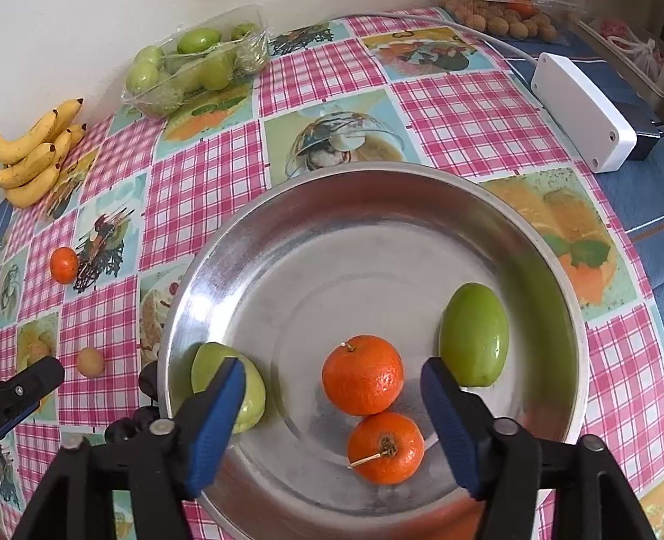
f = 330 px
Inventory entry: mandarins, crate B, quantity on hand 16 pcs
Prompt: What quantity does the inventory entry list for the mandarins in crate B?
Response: 16 pcs

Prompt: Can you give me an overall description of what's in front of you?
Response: A large round metal bowl sits on a tablecloth with pink checks and printed food pictures, holding two orange fruits and two green ones. Around it are a bunch of bananas, a clear package of green fruit, a few small loose items and a white device with a cable. Your dark gripper fingers with blue pads reach in from the bottom of the view.

Prompt: What's the distance between the shallow steel bowl at x=518, y=228 and the spot at pixel x=326, y=45? (Unit: cm)
Response: about 31.7 cm

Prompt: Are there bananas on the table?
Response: Yes, there is a bunch of bananas on the table.

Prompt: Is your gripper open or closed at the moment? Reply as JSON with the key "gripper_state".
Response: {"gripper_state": "open"}

